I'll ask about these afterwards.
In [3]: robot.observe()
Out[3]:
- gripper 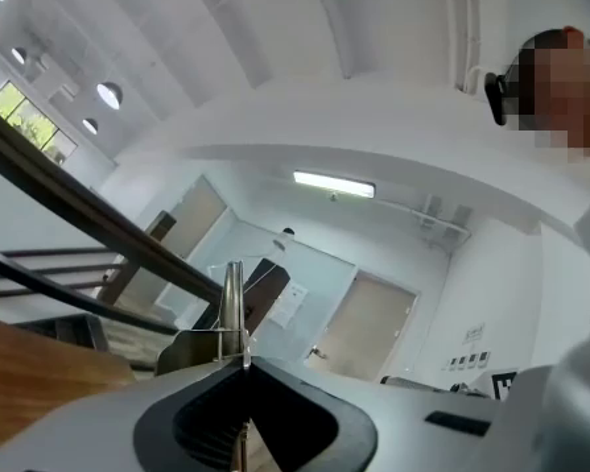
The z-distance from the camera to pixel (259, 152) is 6 ft.
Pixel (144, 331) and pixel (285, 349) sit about 6 ft from each other.
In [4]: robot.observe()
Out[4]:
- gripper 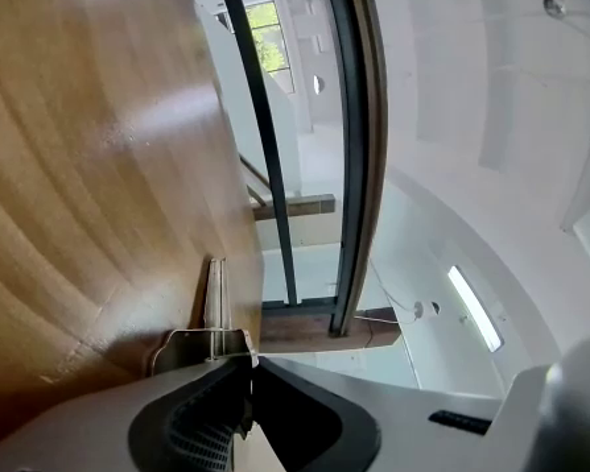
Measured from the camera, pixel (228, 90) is 5 ft away.
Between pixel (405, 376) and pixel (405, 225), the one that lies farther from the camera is pixel (405, 225).
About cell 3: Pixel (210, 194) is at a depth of 11 ft.
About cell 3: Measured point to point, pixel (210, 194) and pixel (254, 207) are 3 ft apart.
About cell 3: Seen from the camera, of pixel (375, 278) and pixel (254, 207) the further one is pixel (254, 207).
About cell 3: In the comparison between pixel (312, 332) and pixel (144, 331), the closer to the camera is pixel (144, 331).
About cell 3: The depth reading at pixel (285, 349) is 8 ft.
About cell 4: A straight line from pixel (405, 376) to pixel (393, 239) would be 7 ft long.
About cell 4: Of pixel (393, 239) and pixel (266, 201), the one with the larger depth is pixel (393, 239).
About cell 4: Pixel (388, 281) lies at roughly 11 ft from the camera.
